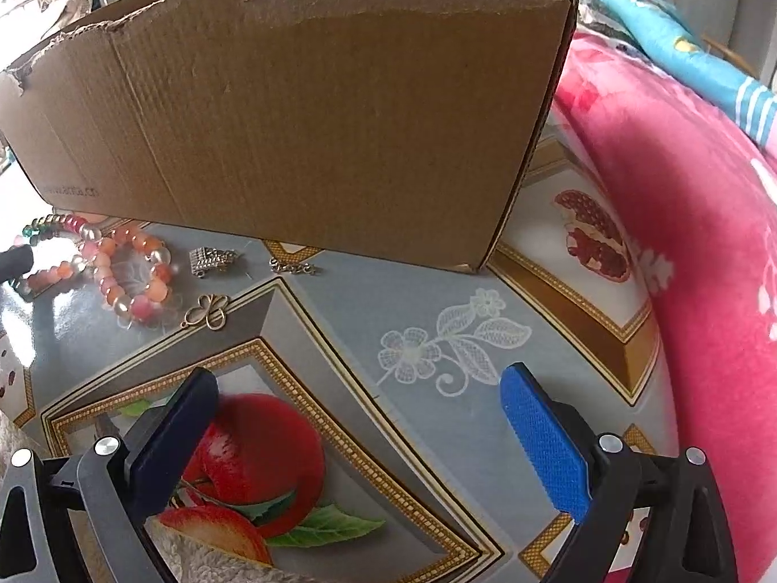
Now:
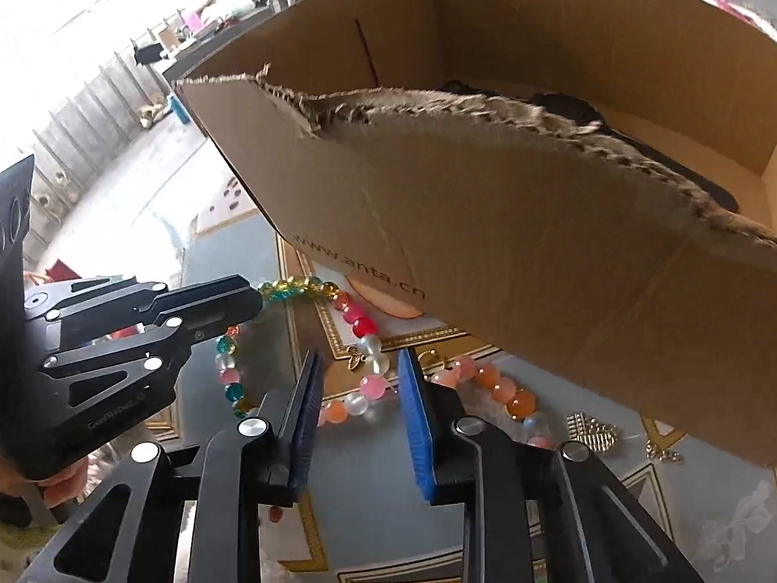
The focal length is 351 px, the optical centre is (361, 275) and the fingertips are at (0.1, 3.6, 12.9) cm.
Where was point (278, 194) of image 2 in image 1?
[29, 152]
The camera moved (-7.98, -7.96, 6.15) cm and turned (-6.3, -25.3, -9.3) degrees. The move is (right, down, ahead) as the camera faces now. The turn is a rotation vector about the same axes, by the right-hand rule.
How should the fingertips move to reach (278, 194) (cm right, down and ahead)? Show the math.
In image 1: (29, 152)
Lens distortion: too large to triangulate
Estimated depth ≈ 12.2 cm
Right of the camera ≈ -3.0 cm
Down from the camera ≈ -3.0 cm
From the fingertips = (right, down, depth) - fingertips = (-3.0, -3.0, 12.2) - (0.1, 3.6, 12.9) = (-3.1, -6.6, -0.7) cm
Would the fingertips close on that exact spot? no
